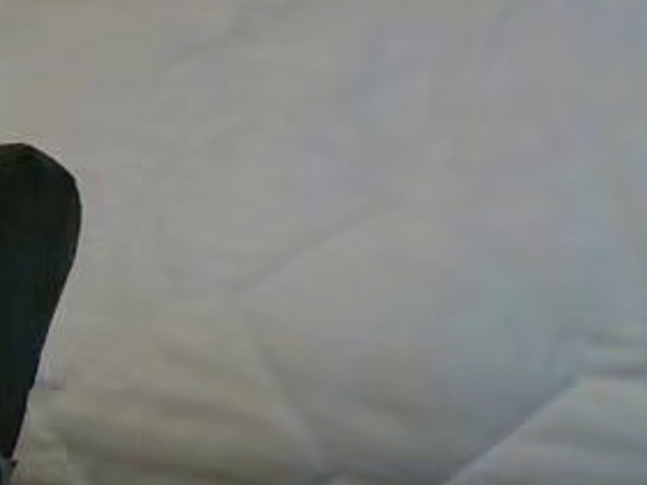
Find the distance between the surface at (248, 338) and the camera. 42.0 cm.
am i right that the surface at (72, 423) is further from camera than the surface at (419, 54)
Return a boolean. False
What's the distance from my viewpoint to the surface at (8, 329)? 8.2 cm.
